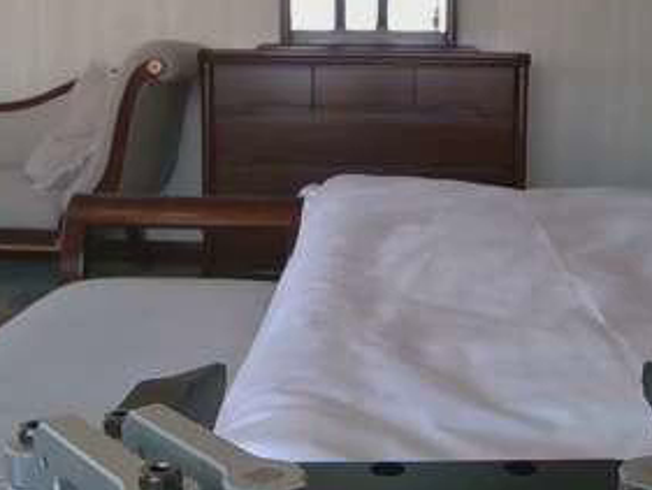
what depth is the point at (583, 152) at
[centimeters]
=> 364.0 cm.
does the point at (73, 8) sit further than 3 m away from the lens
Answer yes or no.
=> Yes.
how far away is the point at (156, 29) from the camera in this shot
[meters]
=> 3.682 m.
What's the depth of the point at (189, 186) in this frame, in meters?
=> 3.681 m.
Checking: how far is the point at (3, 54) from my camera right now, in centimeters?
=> 375.6 cm.
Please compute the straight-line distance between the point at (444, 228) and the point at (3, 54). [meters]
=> 2.999 m.
